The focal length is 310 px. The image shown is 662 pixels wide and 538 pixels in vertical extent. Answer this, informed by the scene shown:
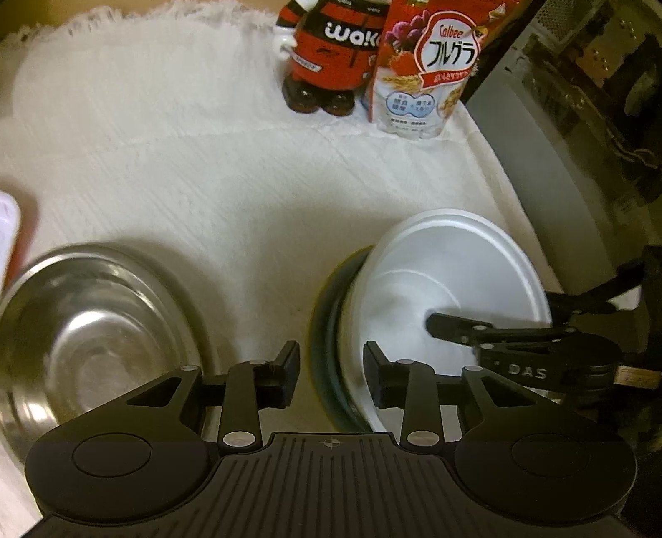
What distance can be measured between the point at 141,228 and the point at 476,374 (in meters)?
0.267

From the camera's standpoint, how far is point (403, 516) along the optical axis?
3.9 centimetres

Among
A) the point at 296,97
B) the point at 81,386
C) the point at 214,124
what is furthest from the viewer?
the point at 296,97

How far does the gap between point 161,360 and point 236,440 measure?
0.564ft

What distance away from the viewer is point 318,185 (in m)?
0.307

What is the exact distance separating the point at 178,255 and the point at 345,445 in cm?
22.7

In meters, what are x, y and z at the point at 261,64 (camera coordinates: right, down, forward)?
(-0.087, -0.256, 0.325)

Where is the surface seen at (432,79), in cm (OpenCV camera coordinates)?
(11.3, -21.4, 29.2)

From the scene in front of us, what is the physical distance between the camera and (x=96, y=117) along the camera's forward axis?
0.233m

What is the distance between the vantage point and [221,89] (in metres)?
0.302

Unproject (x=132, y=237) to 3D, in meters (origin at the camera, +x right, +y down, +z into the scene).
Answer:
(-0.171, -0.028, 0.230)

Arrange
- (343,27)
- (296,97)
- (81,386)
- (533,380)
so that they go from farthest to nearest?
(296,97)
(343,27)
(81,386)
(533,380)

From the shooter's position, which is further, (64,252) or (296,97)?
(296,97)

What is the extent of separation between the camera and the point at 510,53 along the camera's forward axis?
31.4cm

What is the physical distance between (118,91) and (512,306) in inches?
15.99

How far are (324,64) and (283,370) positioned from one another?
0.985ft

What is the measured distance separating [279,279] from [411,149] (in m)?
0.246

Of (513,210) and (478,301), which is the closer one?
(478,301)

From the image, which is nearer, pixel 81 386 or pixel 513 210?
pixel 81 386

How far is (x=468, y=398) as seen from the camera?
7.4cm

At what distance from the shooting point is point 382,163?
0.347 m

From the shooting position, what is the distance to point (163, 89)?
26.5cm

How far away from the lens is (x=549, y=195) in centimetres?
31.5
